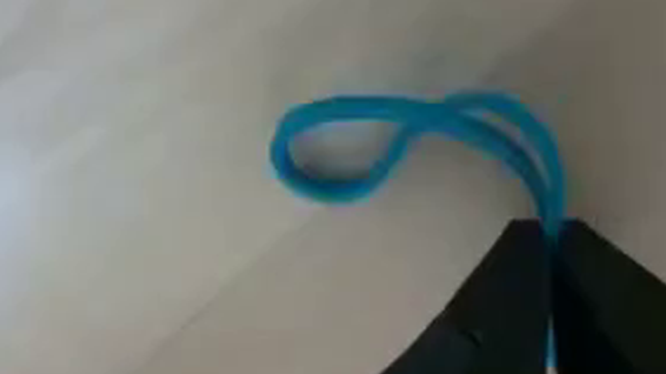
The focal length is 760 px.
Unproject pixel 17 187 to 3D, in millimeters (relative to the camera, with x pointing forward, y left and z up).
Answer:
(122, 46, 0)

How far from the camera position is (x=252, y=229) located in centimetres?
11.7

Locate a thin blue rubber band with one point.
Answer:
(375, 142)

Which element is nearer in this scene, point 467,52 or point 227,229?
point 467,52

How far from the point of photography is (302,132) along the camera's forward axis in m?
0.108

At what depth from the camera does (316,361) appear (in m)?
0.127

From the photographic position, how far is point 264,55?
0.103 metres

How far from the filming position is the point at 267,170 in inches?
4.40

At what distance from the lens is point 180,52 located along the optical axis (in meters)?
0.106

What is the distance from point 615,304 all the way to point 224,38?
60 mm

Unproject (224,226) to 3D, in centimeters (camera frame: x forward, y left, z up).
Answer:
(11.8, 1.5, -0.6)

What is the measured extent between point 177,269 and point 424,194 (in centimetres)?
4.1

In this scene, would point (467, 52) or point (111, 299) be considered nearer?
point (467, 52)

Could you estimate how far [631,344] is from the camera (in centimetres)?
6.6

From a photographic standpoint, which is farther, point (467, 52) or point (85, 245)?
point (85, 245)

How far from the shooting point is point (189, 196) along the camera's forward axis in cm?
11.6

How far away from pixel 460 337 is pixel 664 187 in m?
0.048
